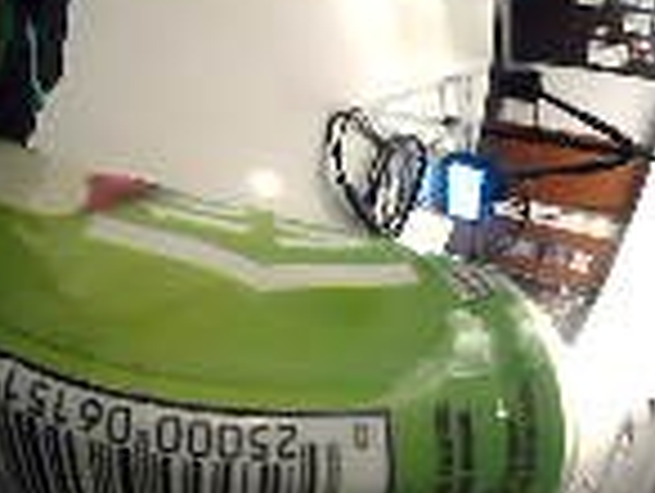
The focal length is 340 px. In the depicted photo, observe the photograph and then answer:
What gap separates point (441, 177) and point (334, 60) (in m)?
0.369

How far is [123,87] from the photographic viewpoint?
18.9cm

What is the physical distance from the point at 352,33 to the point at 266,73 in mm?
121

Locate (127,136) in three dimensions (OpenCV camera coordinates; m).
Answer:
(-0.132, -0.062, 0.203)

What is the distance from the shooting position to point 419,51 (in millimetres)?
415

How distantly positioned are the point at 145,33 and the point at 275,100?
124 millimetres

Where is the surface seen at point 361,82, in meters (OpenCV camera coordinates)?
(0.031, -0.182, 0.352)

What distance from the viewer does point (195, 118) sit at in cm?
23.4

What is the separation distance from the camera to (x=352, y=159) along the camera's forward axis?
38.0cm

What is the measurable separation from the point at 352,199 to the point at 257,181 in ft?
0.385

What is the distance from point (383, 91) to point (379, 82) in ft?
0.049

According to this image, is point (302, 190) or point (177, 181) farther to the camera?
point (302, 190)

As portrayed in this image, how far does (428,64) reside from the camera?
1.461ft

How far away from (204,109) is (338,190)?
0.601ft

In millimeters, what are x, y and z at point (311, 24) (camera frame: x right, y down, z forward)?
(-25, -201, 274)

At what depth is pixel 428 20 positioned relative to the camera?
1.335 feet

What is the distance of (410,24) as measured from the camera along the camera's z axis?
0.382 m

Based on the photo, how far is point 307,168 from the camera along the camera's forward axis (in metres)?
0.336

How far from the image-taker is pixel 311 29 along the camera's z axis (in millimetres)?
277
